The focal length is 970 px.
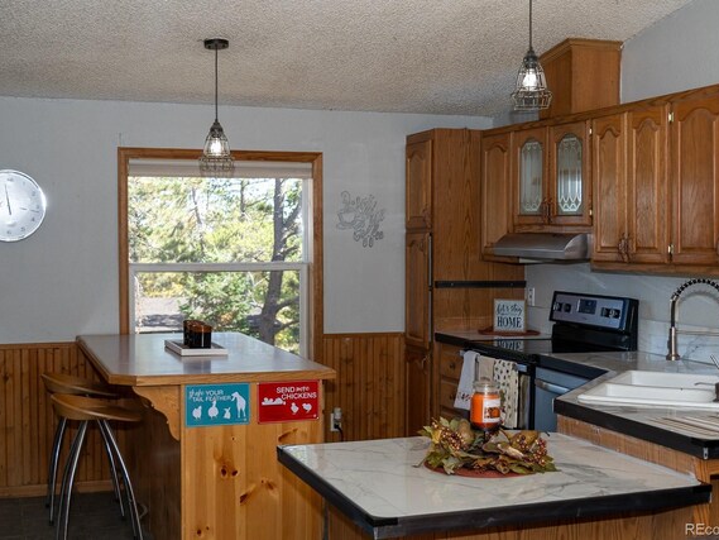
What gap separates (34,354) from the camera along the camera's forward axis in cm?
572

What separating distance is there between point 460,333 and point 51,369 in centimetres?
244

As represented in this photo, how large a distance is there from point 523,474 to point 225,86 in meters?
3.69

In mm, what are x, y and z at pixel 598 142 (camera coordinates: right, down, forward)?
(1160, -620, 4707)

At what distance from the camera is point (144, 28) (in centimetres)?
457

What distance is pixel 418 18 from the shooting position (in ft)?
14.9

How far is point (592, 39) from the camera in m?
5.08

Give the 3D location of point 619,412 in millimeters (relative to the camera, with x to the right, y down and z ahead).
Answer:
(784, 430, 2919)

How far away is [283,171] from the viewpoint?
20.4ft

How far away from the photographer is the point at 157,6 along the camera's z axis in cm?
428

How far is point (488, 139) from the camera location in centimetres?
579

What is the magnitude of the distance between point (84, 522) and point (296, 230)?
2.24 meters

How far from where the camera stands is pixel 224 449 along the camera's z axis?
394cm

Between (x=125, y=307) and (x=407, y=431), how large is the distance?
1964 mm

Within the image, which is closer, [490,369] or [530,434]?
[530,434]

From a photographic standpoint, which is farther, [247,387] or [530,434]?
[247,387]

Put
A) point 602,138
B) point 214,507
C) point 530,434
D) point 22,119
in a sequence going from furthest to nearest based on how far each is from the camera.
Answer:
point 22,119, point 602,138, point 214,507, point 530,434

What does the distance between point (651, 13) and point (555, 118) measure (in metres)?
0.71

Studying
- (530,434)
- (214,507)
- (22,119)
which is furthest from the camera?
(22,119)

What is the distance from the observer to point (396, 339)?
6370 mm

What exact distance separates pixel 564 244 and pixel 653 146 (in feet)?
2.40

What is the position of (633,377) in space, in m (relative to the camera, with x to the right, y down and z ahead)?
(1.12, 0.44, 3.97)

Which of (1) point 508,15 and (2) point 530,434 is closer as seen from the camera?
(2) point 530,434
